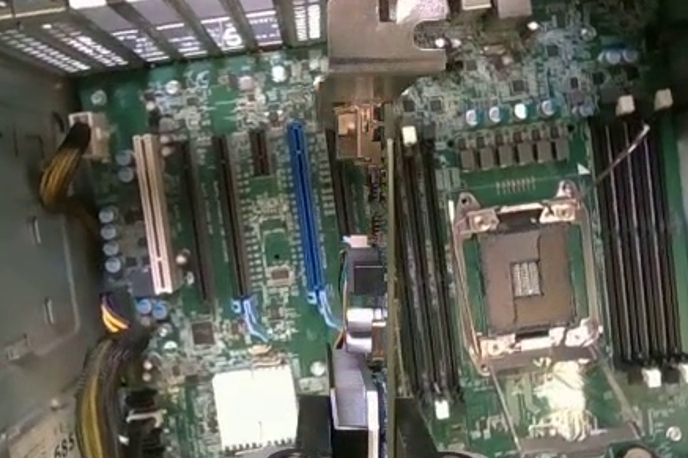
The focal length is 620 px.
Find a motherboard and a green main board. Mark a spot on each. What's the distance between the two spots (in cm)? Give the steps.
Motherboard: pixel (545, 307), depth ≈ 34.1 cm
Green main board: pixel (507, 63), depth ≈ 32.8 cm
Gap in the image plane ≈ 13.4 cm
Depth gap = 34.1 - 32.8 = 1.3 cm
Total distance = √(gap in the image plane² + depth gap²) = √(13.4² + 1.3²) = 13.5 cm
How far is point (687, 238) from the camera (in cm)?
33.8
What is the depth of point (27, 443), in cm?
25.7
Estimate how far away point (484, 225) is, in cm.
33.6
